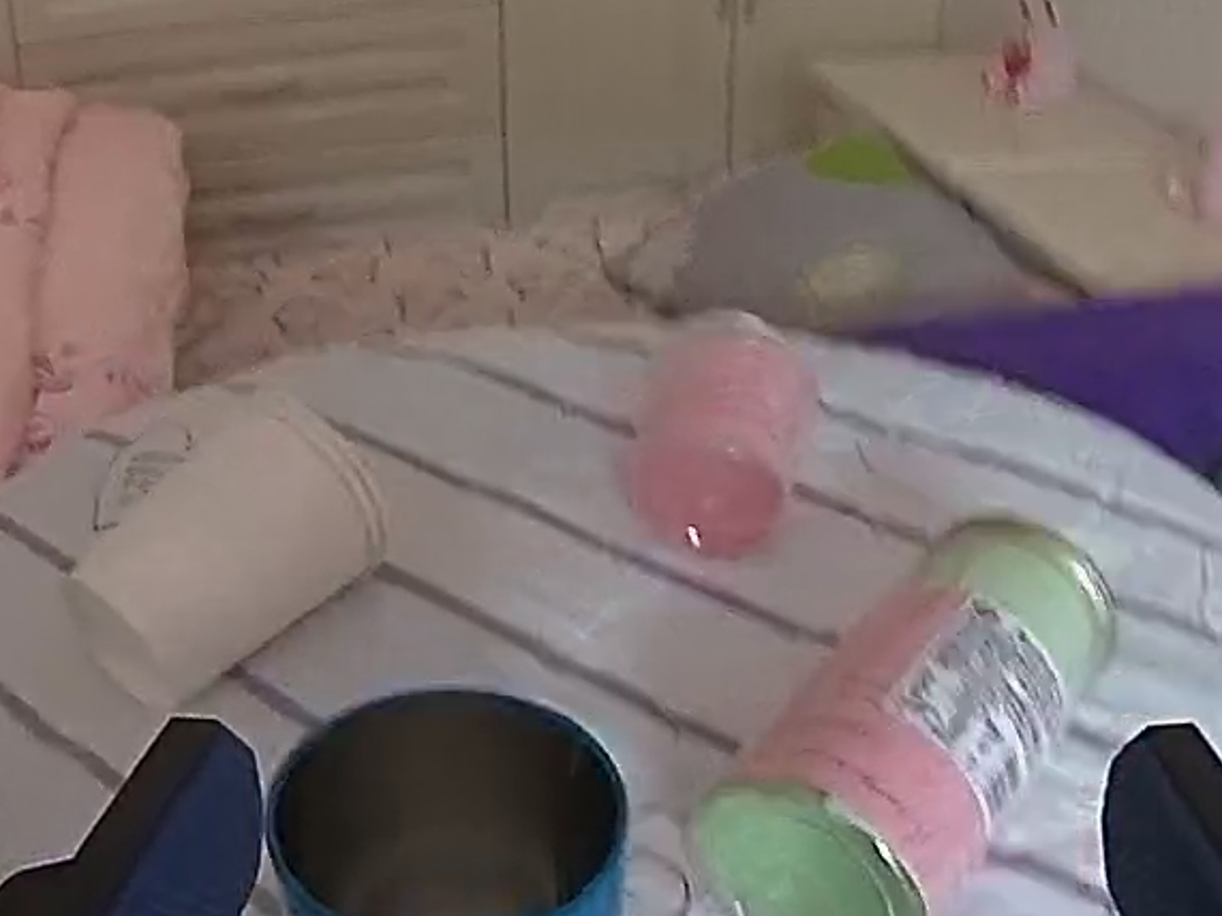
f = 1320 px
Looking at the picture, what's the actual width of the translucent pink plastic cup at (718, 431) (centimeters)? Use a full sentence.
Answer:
The translucent pink plastic cup at (718, 431) is roughly 6.0 centimeters across.
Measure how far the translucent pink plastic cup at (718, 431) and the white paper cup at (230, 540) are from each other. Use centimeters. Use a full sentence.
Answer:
The distance from the translucent pink plastic cup at (718, 431) to the white paper cup at (230, 540) is 16.5 centimeters.
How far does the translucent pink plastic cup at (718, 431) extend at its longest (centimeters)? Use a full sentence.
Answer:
The length of the translucent pink plastic cup at (718, 431) is about 8.5 centimeters.
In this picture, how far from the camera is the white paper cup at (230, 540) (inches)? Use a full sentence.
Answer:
In camera coordinates, the white paper cup at (230, 540) has a depth of 15.2 inches.
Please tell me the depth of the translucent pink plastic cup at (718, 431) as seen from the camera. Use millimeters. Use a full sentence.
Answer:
The translucent pink plastic cup at (718, 431) appears at a camera distance of 448 millimeters.
